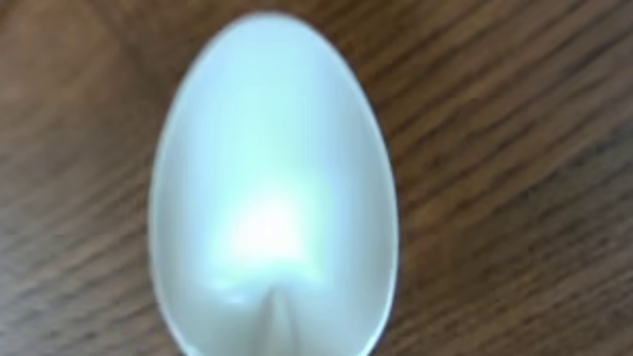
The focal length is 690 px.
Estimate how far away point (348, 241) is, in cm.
10.9
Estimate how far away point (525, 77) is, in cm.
10.6
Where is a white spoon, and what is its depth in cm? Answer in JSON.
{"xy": [271, 220], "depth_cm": 10.9}
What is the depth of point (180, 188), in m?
0.110
